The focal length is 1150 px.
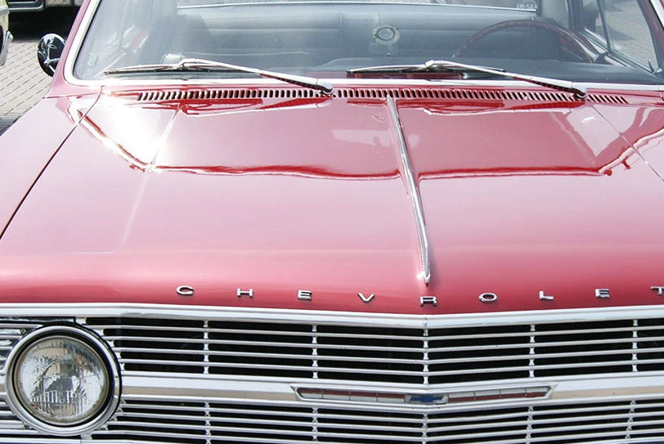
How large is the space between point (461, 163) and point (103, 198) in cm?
86

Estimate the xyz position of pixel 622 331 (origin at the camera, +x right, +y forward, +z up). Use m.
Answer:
(0.57, 2.21, -0.21)

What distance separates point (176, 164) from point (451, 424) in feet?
3.38

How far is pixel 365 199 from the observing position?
2573 millimetres

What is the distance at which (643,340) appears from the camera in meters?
2.22

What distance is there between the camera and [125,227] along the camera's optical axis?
2466 mm

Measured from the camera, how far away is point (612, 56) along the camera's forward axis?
12.3ft

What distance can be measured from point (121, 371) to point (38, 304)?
205 mm

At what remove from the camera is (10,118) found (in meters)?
9.44

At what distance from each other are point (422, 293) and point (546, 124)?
45.1 inches

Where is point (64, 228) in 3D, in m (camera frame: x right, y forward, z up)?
(-0.57, 2.48, -0.01)

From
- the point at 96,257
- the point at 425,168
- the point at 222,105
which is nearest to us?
the point at 96,257

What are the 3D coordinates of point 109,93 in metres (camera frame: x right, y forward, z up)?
(-0.66, 3.46, 0.38)

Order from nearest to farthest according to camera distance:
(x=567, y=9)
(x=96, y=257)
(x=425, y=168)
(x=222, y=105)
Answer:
(x=96, y=257) → (x=425, y=168) → (x=222, y=105) → (x=567, y=9)

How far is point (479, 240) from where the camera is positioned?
2.35m

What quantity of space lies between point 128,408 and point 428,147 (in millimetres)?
1074

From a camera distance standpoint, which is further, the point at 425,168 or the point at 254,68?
the point at 254,68

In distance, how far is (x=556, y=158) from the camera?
113 inches

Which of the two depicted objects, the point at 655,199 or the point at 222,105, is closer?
the point at 655,199

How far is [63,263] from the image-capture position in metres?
2.32

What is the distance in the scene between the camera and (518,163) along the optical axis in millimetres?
2827

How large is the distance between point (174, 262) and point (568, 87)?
63.9 inches
